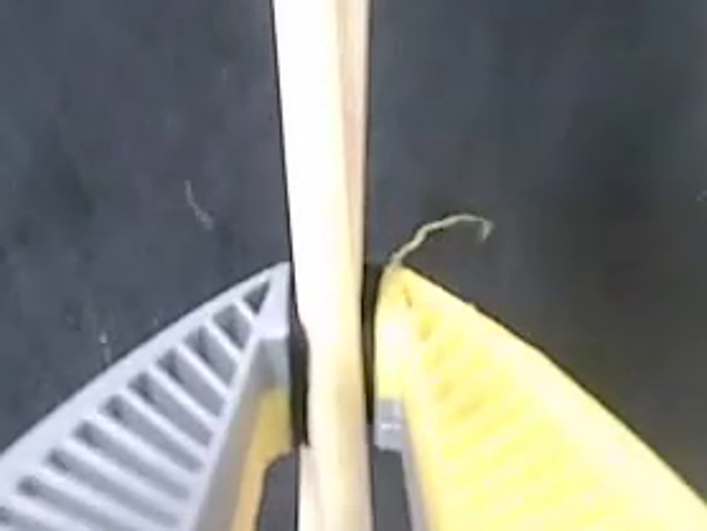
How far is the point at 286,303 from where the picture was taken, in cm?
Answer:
Roughly 12.3 cm from the viewpoint.
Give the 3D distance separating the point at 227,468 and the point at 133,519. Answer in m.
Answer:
I'd say 0.012 m.
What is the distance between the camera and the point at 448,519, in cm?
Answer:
Depth: 9.7 cm.
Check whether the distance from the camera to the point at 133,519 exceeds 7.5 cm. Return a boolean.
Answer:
true
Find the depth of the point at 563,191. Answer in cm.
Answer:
18.1 cm from the camera.
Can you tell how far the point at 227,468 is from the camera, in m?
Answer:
Roughly 0.105 m from the viewpoint.
